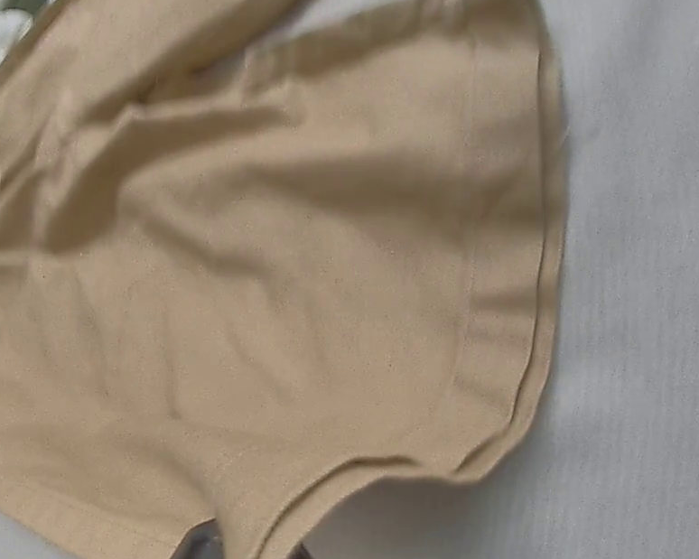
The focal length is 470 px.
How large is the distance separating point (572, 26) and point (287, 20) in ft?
0.41

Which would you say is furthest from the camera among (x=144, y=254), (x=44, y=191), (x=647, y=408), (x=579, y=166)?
(x=44, y=191)

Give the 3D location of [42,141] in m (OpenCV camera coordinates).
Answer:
(-0.193, -0.091, 0.250)

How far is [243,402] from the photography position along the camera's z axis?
153 mm

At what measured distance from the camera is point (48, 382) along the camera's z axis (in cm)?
20.9

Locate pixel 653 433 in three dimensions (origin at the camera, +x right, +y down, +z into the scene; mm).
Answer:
(75, 36, 105)

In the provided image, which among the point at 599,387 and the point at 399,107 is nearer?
the point at 599,387

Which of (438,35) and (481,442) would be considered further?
(438,35)

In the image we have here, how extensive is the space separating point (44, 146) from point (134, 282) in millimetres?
132

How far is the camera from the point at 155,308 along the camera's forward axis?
18.6 cm

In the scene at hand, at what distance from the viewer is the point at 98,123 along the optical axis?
0.706 ft

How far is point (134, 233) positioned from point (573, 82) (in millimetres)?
189

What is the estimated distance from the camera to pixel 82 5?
301mm

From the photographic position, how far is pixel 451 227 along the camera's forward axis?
0.14 meters

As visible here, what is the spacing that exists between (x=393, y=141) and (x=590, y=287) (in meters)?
0.07

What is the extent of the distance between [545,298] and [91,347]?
0.19m

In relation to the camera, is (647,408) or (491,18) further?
(491,18)

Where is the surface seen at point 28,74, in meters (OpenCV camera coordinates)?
(-0.255, -0.173, 0.305)

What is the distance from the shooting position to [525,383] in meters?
0.12

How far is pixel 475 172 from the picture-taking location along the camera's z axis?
0.13 meters

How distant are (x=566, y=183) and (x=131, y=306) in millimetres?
174

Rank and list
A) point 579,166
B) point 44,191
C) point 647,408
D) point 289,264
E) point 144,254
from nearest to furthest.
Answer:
point 647,408
point 579,166
point 289,264
point 144,254
point 44,191

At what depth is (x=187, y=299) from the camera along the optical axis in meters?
0.18
